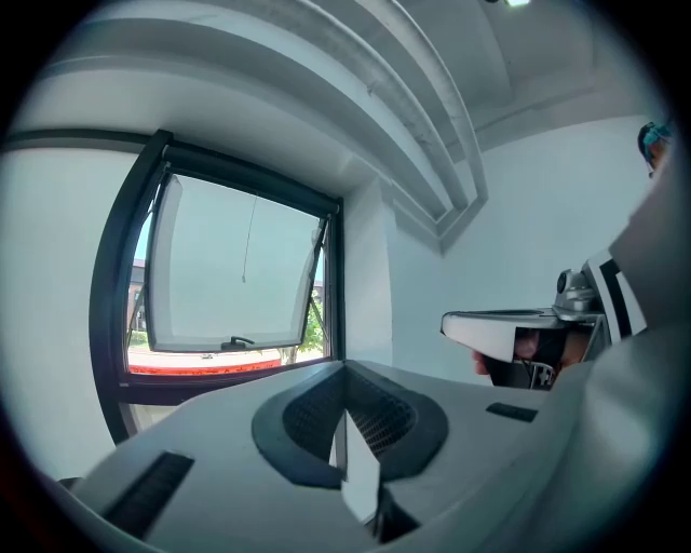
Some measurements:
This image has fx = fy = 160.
Prompt: Measure the straight-line distance from pixel 218,148 to pixel 201,311.
(A) 50.8 cm
(B) 35.1 cm
(C) 73.5 cm
Response: (C) 73.5 cm

Prompt: depth of pixel 360,310
(A) 44.5 cm
(B) 27.5 cm
(C) 17.0 cm
(D) 72.0 cm
Response: (D) 72.0 cm

Prompt: For this image, determine the depth of pixel 201,311.
(A) 60.8 cm
(B) 29.2 cm
Response: (A) 60.8 cm

Prompt: With pixel 239,166 as zero, what's the depth of pixel 442,208?
(A) 86.2 cm
(B) 41.0 cm
(C) 181.3 cm
Response: (A) 86.2 cm

Prompt: What distance is there between pixel 360,310 and pixel 442,208?
(A) 270.9 cm
(B) 136.1 cm
(C) 68.3 cm
Response: (B) 136.1 cm

Prompt: What distance separates pixel 434,177 from the camera?
(A) 102.4 cm
(B) 176.7 cm
(C) 59.4 cm
(D) 34.4 cm
Response: (A) 102.4 cm

